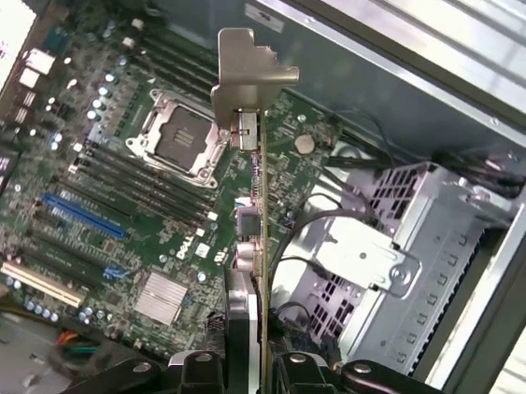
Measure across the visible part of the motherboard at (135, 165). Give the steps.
True span ≈ 30.8 cm
Edge pixels: (85, 323), (177, 34)
Apparent span = √((177 - 85)² + (323 - 34)²) = 303 px
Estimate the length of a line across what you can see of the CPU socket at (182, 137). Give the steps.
True span ≈ 8.3 cm
Edge pixels: (146, 121), (220, 155)
Apparent span = √((220 - 146)² + (155 - 121)²) = 81 px
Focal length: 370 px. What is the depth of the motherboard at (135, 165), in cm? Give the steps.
Distance from the camera = focal length · true span / apparent span = 370 · 30.8 / 303 = 37.6 cm
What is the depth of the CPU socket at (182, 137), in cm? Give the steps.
Distance from the camera = focal length · true span / apparent span = 370 · 8.3 / 81 = 37.9 cm
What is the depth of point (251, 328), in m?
0.131
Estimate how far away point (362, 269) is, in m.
0.309
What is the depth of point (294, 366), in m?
0.101
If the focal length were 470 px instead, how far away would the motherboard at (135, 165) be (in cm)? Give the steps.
Distance from the camera = focal length · true span / apparent span = 470 · 30.8 / 303 = 47.8 cm
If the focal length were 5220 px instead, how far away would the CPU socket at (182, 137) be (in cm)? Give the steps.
Distance from the camera = focal length · true span / apparent span = 5220 · 8.3 / 81 = 534.9 cm
